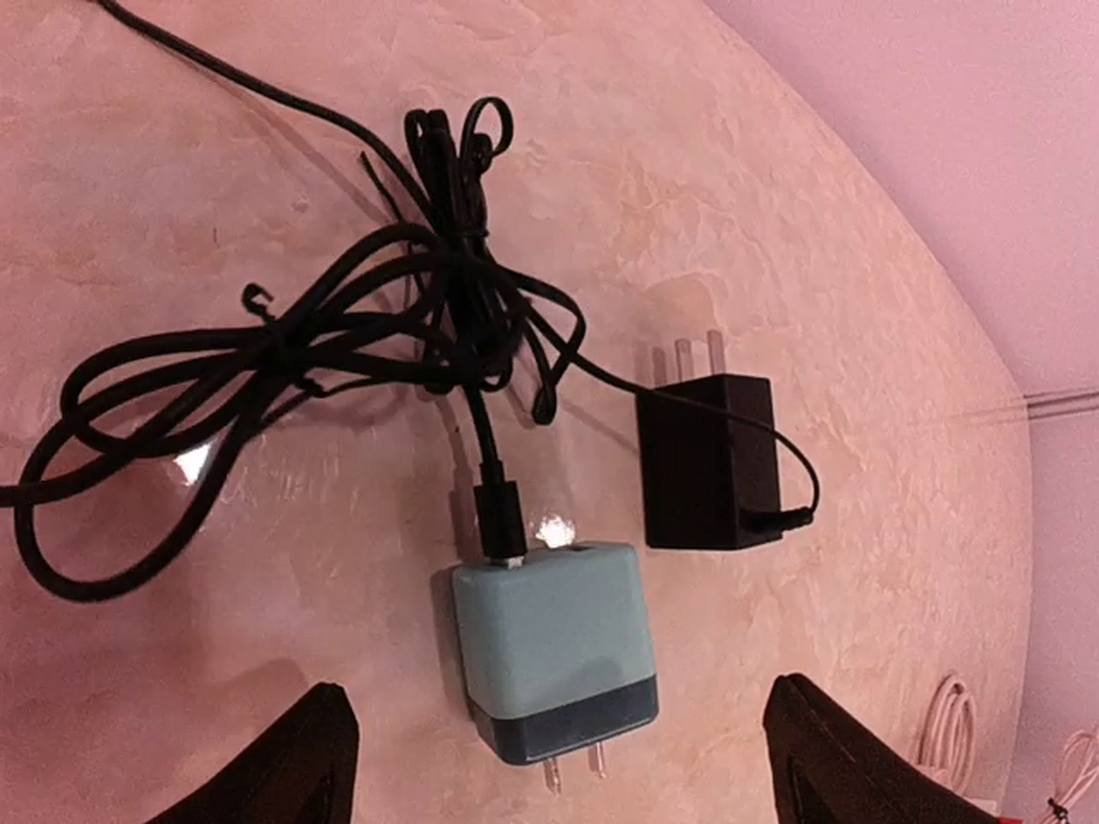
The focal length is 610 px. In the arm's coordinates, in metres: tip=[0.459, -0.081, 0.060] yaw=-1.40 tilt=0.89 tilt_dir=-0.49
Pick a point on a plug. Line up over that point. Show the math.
Plug: pixel (558, 665)
Spot straight below the gripper: (426, 663)
Gap right in the picture ~ 0.019 m
Gap up in the picture ~ 0.003 m
Picture right, in the arm's axes = (cos(yaw), sin(yaw)) = (cos(-1.40), sin(-1.40)) = (0.170, -0.985)
Picture up, in the arm's axes = (-sin(yaw), cos(yaw)) = (0.985, 0.170)
Move = gap right * picture right + gap up * picture up = 0.019 * (0.170, -0.985) + 0.003 * (0.985, 0.170) = (0.006, -0.018) m
Target = tip + move = (0.459, -0.081) + (0.006, -0.018) = (0.465, -0.099) m
Length of the move = sqrt(0.006**2 + (-0.018)**2) = 0.019 m
Lined up already (within 0.02 m)? 0.019 < 0.02, so yes
